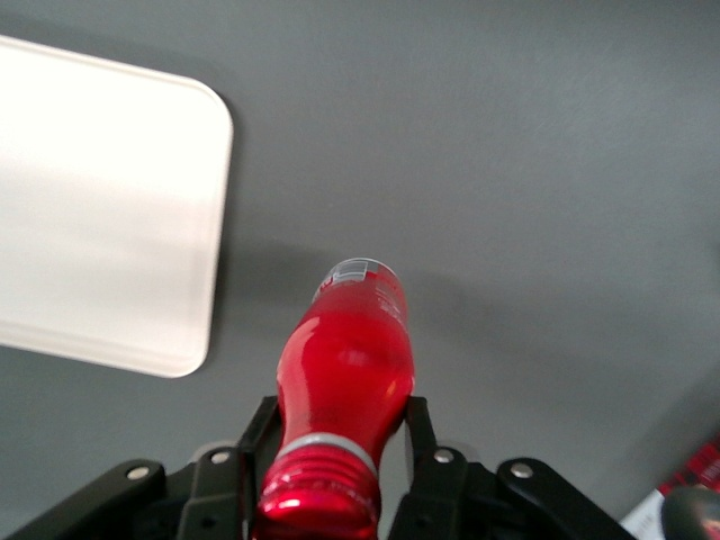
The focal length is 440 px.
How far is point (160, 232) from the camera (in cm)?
38.3
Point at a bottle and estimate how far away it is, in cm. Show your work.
Pixel: (345, 371)
Edge pixels: (278, 394), (401, 413)
Size in the image = sqrt((401 - 278)^2 + (413 - 394)^2) = 124 px
True size ≈ 4.1 cm
Distance from the camera = focal length * true size / size in the image = 440 * 4.1 / 124 = 14.5 cm
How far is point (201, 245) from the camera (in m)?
0.386
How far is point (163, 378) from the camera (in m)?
0.428
